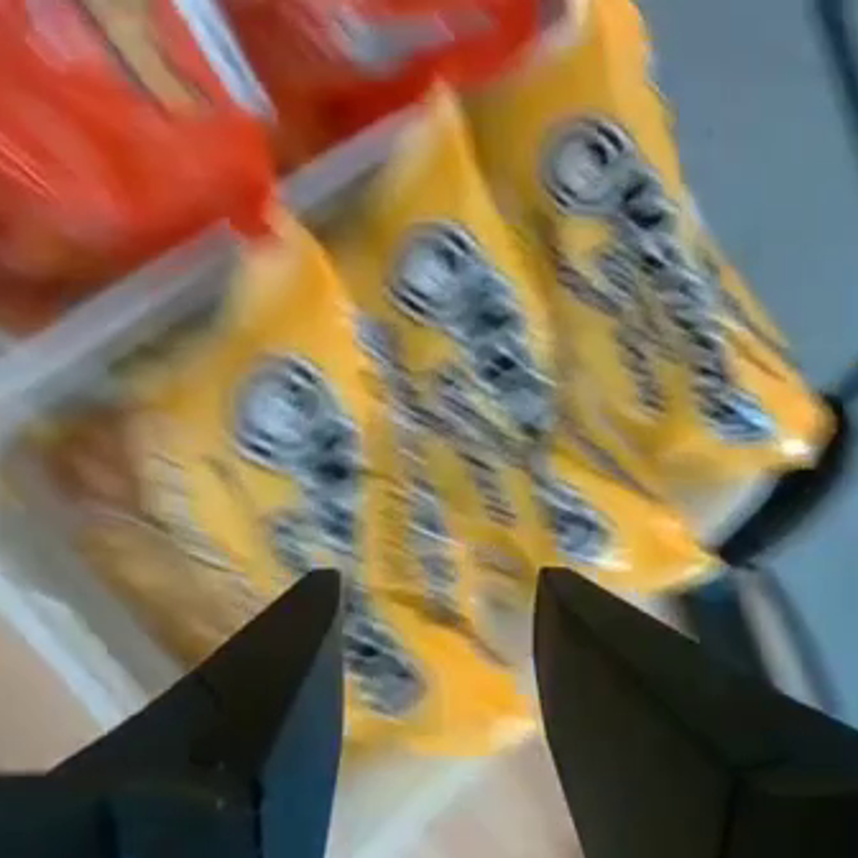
The end effector points straight at the yellow packet at (667, 330) after shifting 6.4 centimetres to the right and 1.5 centimetres up.
The forward offset of the yellow packet at (667, 330) from the gripper's fingertips along the gripper's axis is 10.4 centimetres.
